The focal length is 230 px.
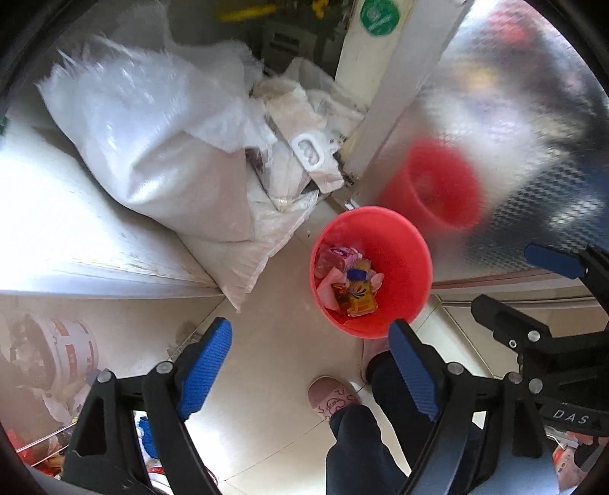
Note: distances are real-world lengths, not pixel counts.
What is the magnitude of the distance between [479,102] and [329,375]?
633mm

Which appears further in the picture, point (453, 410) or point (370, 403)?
point (370, 403)

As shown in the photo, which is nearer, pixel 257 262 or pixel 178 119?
pixel 178 119

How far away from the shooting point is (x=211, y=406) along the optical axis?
0.514 metres

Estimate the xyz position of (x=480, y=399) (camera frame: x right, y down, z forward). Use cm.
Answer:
(6.0, 5.0, 5.2)

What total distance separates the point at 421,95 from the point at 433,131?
4.9cm

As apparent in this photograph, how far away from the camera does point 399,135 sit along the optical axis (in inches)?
10.55

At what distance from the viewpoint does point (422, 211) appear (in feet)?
1.184

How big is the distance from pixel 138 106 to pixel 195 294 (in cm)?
25.9

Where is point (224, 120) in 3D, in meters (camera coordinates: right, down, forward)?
(-0.075, -0.123, 0.176)

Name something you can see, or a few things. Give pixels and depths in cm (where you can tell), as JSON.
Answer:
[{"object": "red trash bin", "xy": [403, 243], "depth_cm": 43.0}, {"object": "stone ledge", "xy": [56, 236]}]

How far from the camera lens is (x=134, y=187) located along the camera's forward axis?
0.531ft

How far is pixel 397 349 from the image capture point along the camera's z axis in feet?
0.309

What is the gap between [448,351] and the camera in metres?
0.572

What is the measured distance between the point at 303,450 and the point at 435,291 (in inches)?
23.15

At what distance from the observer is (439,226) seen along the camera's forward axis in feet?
1.154

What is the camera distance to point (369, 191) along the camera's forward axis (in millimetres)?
438

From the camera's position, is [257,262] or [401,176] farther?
[257,262]
